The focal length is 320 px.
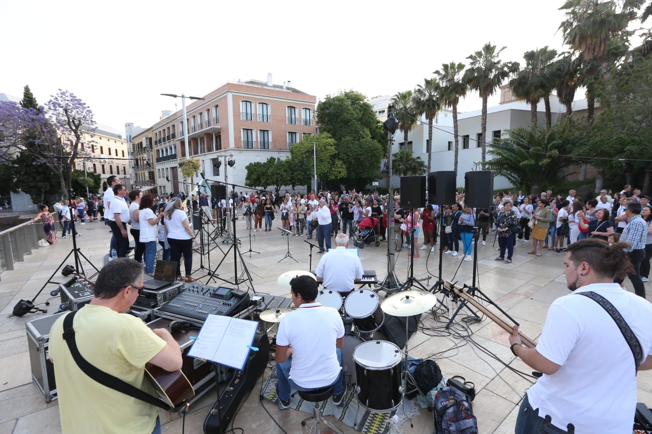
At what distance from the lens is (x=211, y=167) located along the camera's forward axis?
34906 millimetres

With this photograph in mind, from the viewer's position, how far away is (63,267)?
28.1ft

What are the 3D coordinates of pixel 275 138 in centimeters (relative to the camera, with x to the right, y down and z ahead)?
(-555, -867, 3509)

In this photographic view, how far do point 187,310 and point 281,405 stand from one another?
1.53 metres

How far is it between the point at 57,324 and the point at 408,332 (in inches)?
162

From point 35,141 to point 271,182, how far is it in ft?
55.8

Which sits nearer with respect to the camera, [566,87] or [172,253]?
[172,253]

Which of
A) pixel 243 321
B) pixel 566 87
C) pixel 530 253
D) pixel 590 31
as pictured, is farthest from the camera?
pixel 566 87

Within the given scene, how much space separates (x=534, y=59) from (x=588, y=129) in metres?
6.49

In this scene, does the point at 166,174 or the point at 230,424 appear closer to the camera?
the point at 230,424

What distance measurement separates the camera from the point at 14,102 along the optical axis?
21609 mm

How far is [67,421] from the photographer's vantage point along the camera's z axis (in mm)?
1744

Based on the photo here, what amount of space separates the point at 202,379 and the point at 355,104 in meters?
31.5

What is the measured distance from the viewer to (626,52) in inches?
697

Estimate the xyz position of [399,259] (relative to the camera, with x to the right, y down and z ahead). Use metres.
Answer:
(2.12, 1.22, 9.09)

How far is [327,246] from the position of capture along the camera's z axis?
31.8 feet

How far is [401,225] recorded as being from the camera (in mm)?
9844

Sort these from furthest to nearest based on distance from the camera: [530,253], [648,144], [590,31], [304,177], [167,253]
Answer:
[304,177] → [590,31] → [648,144] → [530,253] → [167,253]

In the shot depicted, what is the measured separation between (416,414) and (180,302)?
116 inches

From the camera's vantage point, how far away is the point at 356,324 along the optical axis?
4.05 m

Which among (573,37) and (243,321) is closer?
(243,321)

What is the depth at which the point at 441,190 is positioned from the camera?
18.6 ft

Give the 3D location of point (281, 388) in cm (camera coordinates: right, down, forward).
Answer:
(-44, 173, 319)
